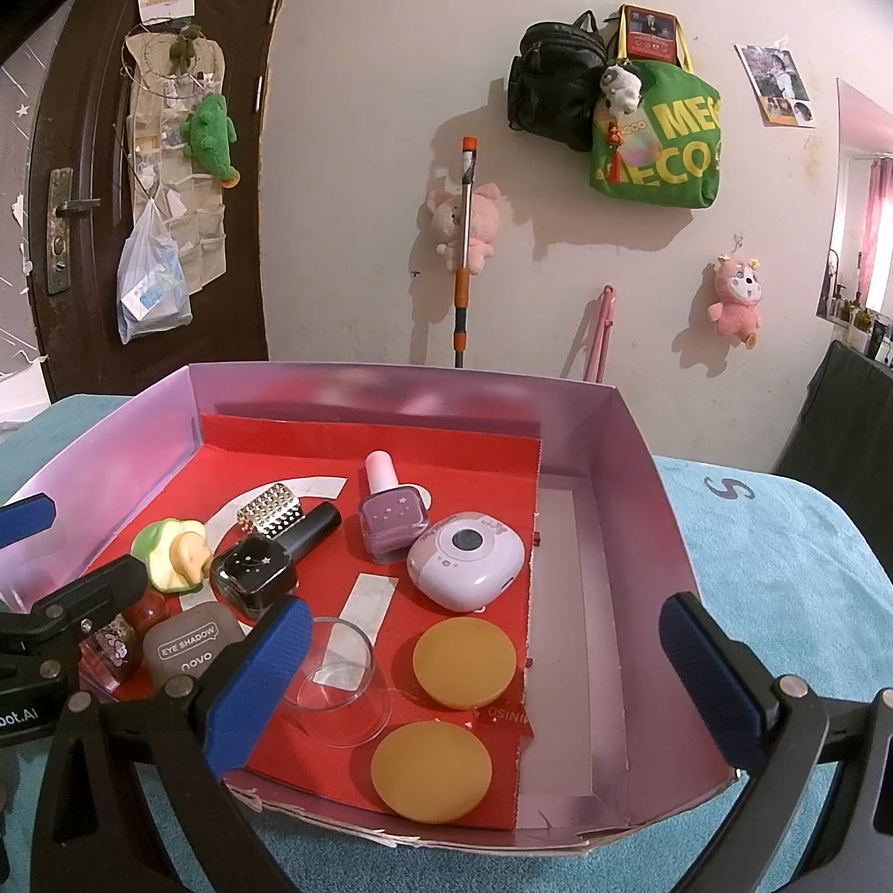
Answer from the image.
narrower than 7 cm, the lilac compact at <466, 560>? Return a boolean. true
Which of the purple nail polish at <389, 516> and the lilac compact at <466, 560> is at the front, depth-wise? lilac compact
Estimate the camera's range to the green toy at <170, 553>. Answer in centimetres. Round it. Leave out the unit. 16
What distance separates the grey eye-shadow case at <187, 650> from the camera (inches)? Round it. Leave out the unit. 5
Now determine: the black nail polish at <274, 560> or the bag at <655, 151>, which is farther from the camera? bag
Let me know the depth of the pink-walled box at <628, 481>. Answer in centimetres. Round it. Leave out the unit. 20
